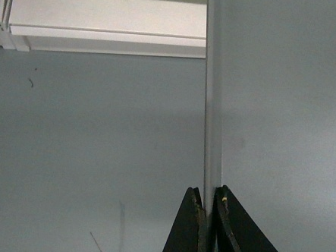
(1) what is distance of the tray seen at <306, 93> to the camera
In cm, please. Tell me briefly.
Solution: That's 11.9 cm.
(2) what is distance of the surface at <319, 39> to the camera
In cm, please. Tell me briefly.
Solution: That's 12.8 cm.
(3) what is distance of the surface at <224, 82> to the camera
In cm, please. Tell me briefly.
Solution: That's 11.4 cm.
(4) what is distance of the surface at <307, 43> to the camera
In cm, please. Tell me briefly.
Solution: That's 12.6 cm.
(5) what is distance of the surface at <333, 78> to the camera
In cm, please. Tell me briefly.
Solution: That's 12.3 cm.
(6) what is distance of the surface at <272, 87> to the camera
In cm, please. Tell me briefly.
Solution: That's 11.5 cm.
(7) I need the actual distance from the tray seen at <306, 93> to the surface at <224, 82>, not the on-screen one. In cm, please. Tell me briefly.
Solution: Looks like 3.4 cm.
